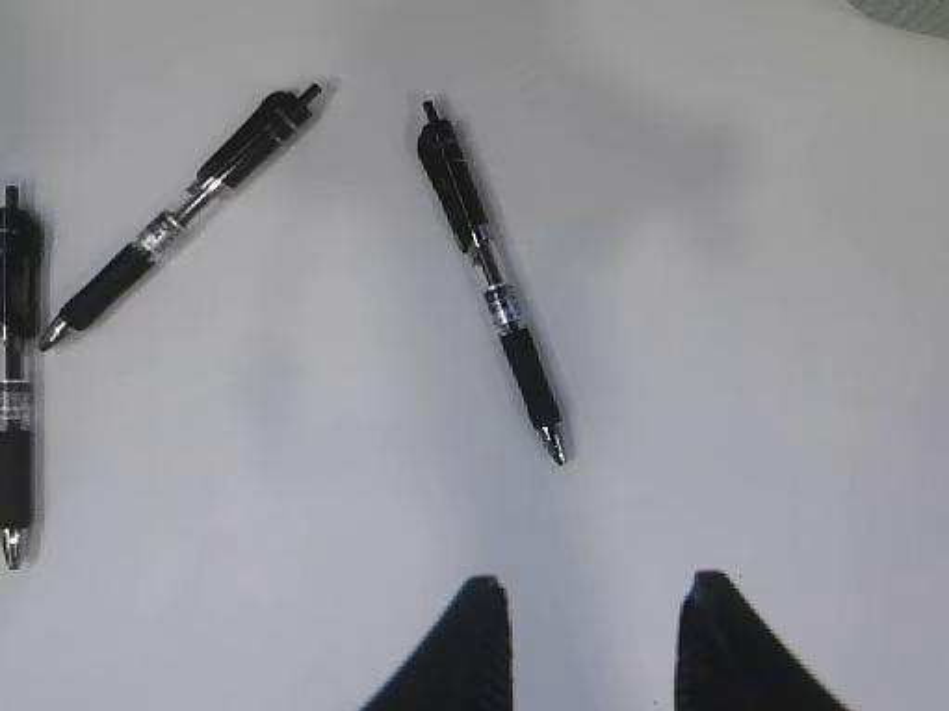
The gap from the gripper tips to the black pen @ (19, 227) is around 0.333 meters.
